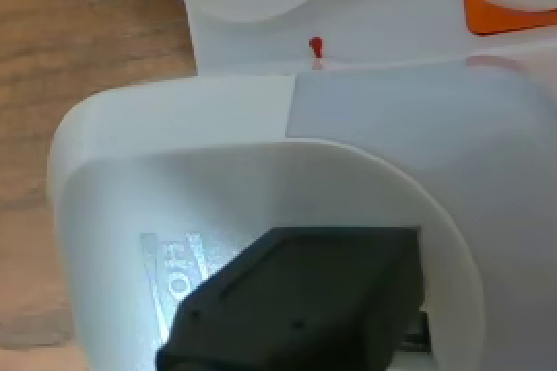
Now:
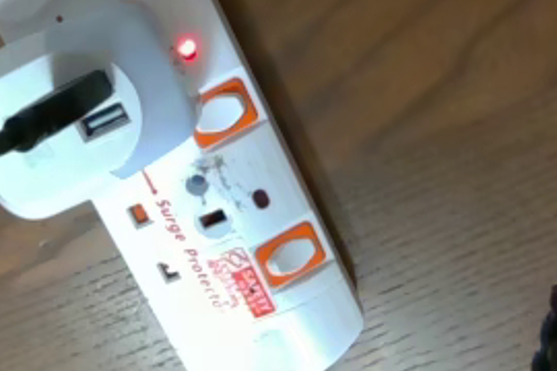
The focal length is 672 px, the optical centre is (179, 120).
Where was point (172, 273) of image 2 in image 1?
out of view
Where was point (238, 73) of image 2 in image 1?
out of view
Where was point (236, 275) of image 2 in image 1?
out of view
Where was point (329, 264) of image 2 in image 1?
out of view
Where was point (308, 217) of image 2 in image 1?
out of view
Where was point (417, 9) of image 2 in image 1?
out of view
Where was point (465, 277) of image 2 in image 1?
out of view
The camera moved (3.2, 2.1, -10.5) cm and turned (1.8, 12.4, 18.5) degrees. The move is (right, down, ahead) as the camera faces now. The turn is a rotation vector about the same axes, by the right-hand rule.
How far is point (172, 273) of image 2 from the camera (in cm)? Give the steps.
Match in image 1: out of view, so can't triangulate
Estimated depth ≈ 23.2 cm
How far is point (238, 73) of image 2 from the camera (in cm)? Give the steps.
Match in image 1: out of view, so can't triangulate
Estimated depth ≈ 21.4 cm
